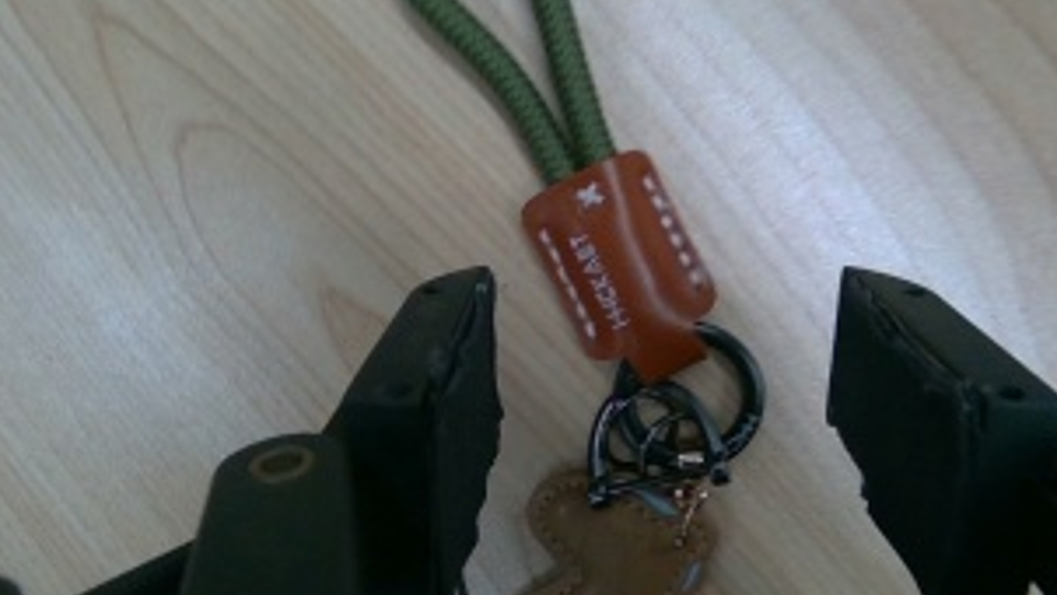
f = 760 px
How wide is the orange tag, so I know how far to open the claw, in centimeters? 2.4
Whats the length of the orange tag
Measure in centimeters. 3.9
